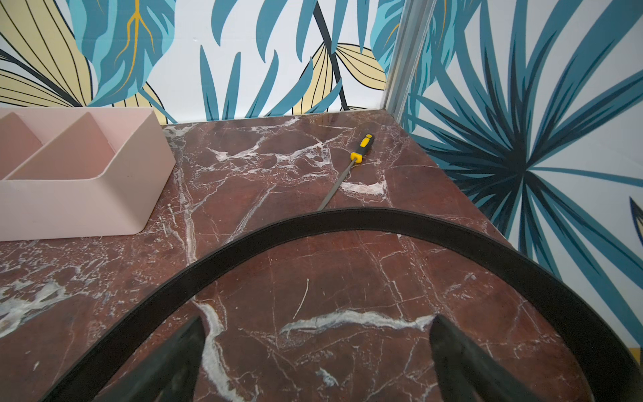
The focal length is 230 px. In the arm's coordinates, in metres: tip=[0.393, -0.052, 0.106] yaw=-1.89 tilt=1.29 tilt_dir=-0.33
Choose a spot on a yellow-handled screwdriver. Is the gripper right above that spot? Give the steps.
Yellow-handled screwdriver: at (358, 154)
Spot straight below the gripper: (310, 381)
Offset right in the image ≈ 0.062 m
Offset up in the image ≈ 0.242 m
Image right, in the arm's axes = (cos(yaw), sin(yaw)) = (cos(-1.89), sin(-1.89)) = (-0.314, -0.949)
Image up, in the arm's axes = (-sin(yaw), cos(yaw)) = (0.949, -0.314)
Move = offset right * image right + offset up * image up = 0.062 * (-0.314, -0.949) + 0.242 * (0.949, -0.314) = (0.210, -0.135) m
Goal = tip + move = (0.393, -0.052) + (0.210, -0.135) = (0.603, -0.187) m
Length of the move = sqrt(0.210^2 + (-0.135)^2) = 0.250 m
Lined up (within 0.02 m)? 0.250 >= 0.02, so no
